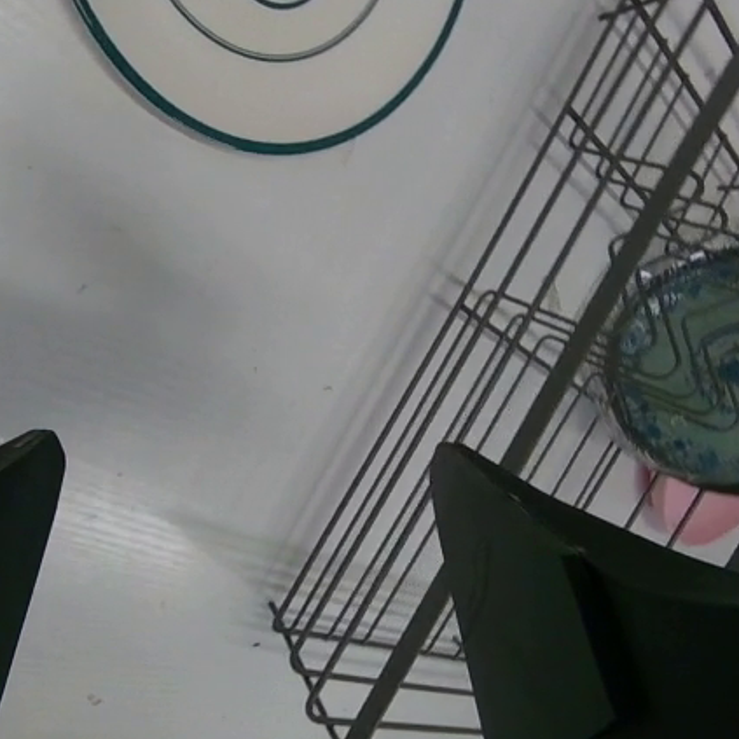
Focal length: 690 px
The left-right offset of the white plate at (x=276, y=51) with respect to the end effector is 0.3 in right.
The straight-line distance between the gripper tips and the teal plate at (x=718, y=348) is 14.9 in.
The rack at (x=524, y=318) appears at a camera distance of 14.6 in.
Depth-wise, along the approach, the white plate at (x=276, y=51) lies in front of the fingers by 7.5 in.
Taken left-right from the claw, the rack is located 5.6 in right.
